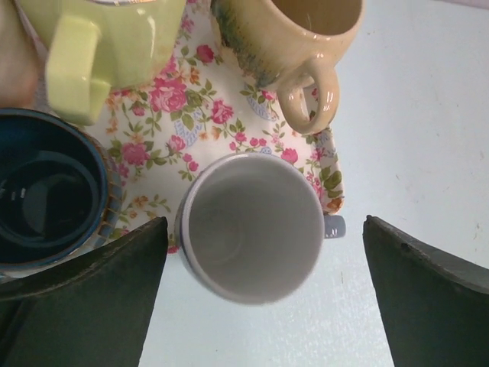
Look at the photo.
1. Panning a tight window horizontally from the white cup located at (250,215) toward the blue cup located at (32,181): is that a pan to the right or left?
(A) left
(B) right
A
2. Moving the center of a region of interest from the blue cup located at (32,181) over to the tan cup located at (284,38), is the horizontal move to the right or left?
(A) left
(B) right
B
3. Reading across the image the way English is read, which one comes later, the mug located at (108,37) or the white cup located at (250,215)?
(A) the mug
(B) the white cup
B
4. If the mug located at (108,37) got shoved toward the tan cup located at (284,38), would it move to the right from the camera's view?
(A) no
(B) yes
B
